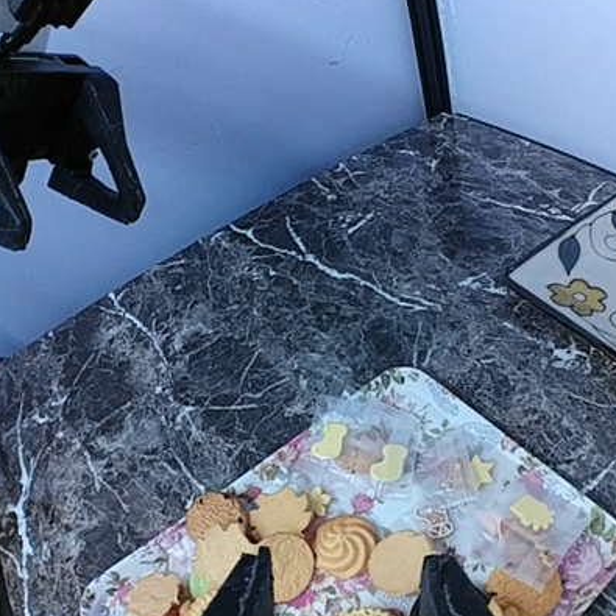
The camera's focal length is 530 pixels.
Input: How far is the floral tray seen at <598, 554> from the end effector fingertips in centimeters? Answer in JSON.
Output: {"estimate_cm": 24.2}
